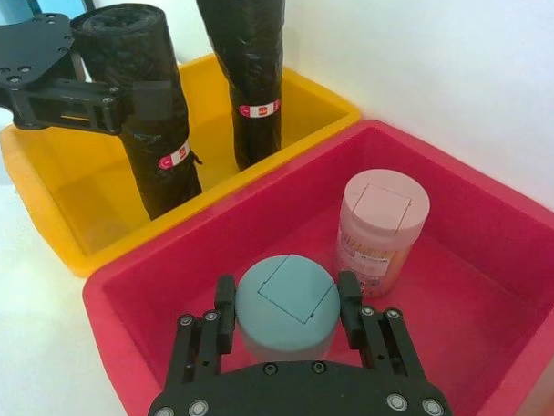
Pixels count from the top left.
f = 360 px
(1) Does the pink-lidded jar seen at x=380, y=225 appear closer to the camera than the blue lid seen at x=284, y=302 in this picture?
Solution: no
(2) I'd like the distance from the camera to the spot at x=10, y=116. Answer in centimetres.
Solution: 39.3 cm
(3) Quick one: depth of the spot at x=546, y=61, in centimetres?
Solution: 18.9 cm
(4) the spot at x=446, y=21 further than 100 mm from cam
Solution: yes
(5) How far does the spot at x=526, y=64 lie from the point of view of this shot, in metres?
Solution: 0.197 m
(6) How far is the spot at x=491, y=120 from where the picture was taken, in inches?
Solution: 8.9 in
